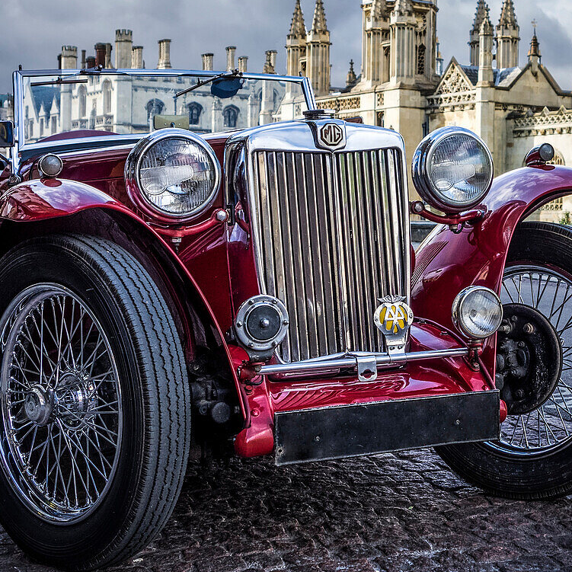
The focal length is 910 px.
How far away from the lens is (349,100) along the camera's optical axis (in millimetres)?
54589

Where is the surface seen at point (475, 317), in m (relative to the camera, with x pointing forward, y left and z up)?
(3.31, -0.69, -0.11)

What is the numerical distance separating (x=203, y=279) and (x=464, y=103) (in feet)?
158

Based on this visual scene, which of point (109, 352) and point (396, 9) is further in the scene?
point (396, 9)

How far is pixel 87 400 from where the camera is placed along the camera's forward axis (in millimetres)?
3042

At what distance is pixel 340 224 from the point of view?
3.21 meters

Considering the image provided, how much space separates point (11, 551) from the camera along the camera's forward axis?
3.17 m

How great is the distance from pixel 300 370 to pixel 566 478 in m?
1.22

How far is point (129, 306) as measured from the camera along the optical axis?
9.13ft

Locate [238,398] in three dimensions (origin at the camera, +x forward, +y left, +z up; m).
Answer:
(2.98, 0.16, -0.37)

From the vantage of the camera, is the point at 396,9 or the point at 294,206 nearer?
the point at 294,206

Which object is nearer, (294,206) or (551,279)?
(294,206)

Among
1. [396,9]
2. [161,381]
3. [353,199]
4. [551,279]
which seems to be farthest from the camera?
[396,9]

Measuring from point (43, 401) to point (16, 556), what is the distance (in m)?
0.53

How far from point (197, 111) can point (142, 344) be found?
221cm

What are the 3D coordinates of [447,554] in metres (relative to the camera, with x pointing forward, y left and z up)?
(3.07, -0.54, -0.90)

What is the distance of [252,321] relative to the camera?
2.97m

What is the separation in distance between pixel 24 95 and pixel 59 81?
0.20 m

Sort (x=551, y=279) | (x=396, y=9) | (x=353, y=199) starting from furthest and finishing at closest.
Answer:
1. (x=396, y=9)
2. (x=551, y=279)
3. (x=353, y=199)

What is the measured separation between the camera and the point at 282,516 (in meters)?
3.47

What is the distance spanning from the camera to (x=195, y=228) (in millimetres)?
3124

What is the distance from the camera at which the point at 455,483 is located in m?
3.91

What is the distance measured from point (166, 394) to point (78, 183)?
82cm
